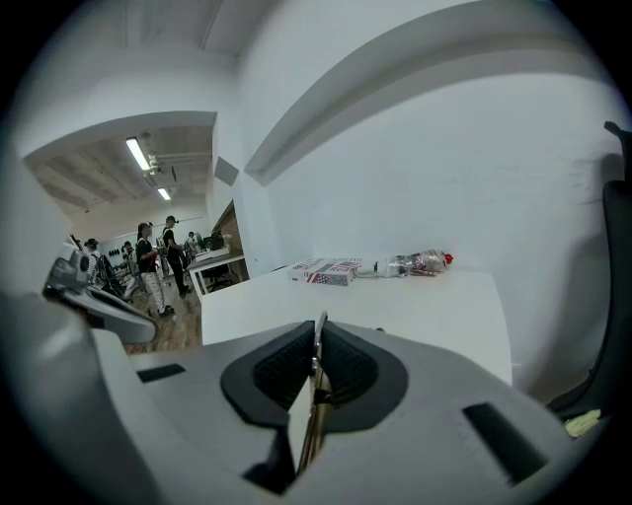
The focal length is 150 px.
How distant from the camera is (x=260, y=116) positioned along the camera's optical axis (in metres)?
0.69

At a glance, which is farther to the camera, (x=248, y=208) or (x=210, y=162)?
(x=210, y=162)

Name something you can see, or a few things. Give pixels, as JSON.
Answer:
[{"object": "plate", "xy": [317, 390]}]

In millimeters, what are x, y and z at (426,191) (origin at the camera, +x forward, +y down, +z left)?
(381, -177, -335)

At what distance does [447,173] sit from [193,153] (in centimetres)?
401.8

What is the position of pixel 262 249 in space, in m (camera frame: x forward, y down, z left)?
(1.169, -0.001, 0.447)

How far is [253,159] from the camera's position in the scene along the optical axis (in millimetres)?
897

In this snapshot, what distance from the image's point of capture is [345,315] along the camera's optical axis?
0.30m

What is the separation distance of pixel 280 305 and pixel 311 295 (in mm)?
91

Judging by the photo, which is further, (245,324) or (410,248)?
(410,248)

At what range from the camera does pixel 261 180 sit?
113.1cm

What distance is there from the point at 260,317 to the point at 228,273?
137.26 inches

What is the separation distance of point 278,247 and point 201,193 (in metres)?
5.80

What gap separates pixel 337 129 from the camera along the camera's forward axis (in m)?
0.54

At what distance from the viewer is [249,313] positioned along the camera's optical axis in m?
0.37

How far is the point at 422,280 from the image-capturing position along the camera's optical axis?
36.4 cm

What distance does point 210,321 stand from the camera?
33.5 cm

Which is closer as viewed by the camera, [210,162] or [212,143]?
[212,143]
